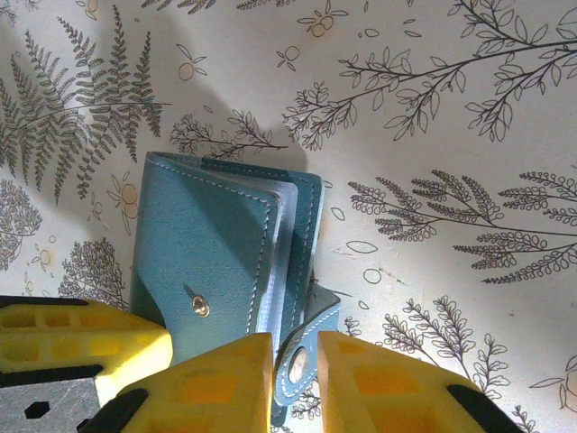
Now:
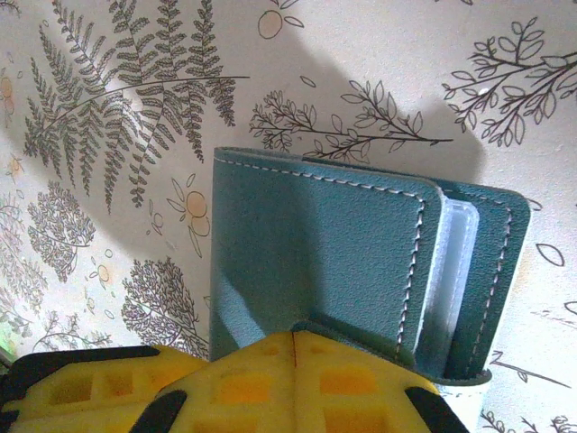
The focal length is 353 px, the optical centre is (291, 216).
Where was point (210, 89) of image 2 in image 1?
[144, 111]
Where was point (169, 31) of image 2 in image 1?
[118, 69]
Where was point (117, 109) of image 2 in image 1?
[72, 122]
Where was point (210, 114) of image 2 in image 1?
[143, 128]
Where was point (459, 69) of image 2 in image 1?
[290, 105]
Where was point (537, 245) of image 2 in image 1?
[331, 209]
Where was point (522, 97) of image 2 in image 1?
[320, 123]
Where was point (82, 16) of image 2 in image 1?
[50, 52]
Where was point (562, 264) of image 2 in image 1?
[343, 219]
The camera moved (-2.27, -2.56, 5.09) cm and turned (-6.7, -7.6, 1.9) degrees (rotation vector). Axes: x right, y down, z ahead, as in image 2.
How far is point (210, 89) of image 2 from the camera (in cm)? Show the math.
Same point in image 1: (144, 111)
Lens distortion: small
With the camera's turn undone = (144, 111) rotated by (6.7, 7.6, -1.9) degrees = (188, 75)
Disparity in x = 188 - 210 = -22 px
Pixels from centre = 188 - 291 = -103 px
Depth = (focal length · move right - pixels from centre · move ahead) / disparity = (353 · (-2.27) - (-103) · 5.09) / (-22) = (-801.31 - (-524.27)) / (-22) = -277.04 / (-22) = 12.6 cm
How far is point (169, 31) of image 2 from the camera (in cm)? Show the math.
Same point in image 1: (118, 69)
Lens distortion: small
With the camera's turn undone = (118, 69) rotated by (6.7, 7.6, -1.9) degrees = (160, 33)
Disparity in x = 160 - 169 = -9 px, too small to triangulate
Depth by eye ≈ 12.4 cm
